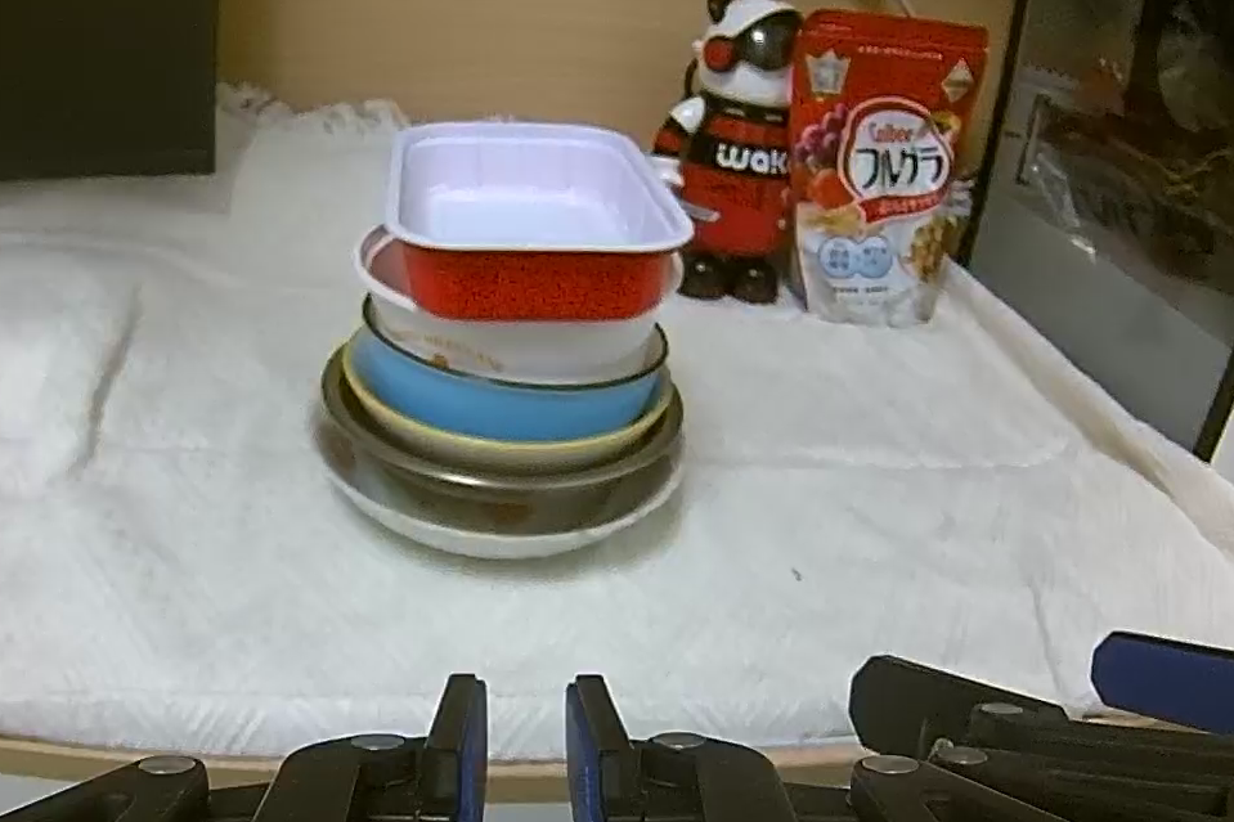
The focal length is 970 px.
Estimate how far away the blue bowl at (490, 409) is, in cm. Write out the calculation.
True span ≈ 12.6 cm
Edge pixels: (361, 380), (658, 389)
Span in pixels = √((658 - 361)² + (389 - 380)²) = 297 px
Depth = focal length · true span / span in pixels = 970 · 12.6 / 297 = 41.2 cm
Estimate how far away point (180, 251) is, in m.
0.645
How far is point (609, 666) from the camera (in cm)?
39.8
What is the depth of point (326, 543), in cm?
44.5
